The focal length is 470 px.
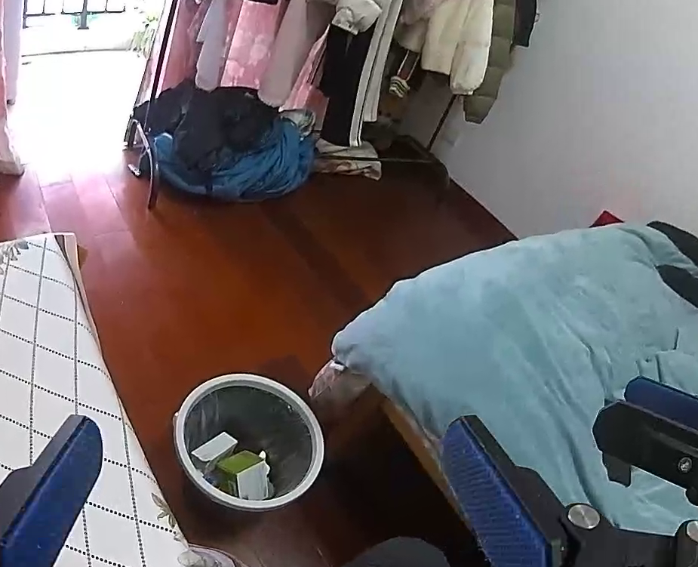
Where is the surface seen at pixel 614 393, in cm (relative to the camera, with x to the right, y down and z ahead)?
(48.4, 19.0, 71.8)

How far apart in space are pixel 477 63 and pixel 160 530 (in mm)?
1606

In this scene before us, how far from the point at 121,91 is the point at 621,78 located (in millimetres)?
2254

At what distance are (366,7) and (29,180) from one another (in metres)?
1.213

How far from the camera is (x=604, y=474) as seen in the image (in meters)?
0.585

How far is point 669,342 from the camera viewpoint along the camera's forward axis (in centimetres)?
99.4

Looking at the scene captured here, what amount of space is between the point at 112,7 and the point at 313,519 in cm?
295.5

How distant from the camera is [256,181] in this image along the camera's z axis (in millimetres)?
1494

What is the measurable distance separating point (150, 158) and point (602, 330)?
1.323m

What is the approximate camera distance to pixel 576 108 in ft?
5.593

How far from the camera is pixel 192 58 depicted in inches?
51.53

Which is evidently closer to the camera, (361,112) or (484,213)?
(361,112)

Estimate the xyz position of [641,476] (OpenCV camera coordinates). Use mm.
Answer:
(515, 316, 626)

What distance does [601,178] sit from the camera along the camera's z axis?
1.714 metres

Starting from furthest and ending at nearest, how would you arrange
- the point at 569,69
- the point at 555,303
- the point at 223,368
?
the point at 569,69 > the point at 223,368 > the point at 555,303

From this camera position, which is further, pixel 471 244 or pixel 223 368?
pixel 471 244

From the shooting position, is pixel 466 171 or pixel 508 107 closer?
pixel 508 107

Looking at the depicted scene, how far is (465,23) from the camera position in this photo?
1.421 metres

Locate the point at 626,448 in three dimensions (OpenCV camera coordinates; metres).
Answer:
(0.096, 0.053, 0.129)

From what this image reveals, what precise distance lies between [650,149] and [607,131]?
0.206 m

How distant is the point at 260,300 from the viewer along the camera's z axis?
1285mm

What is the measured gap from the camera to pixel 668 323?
3.486ft

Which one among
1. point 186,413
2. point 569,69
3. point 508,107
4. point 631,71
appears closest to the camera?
point 186,413
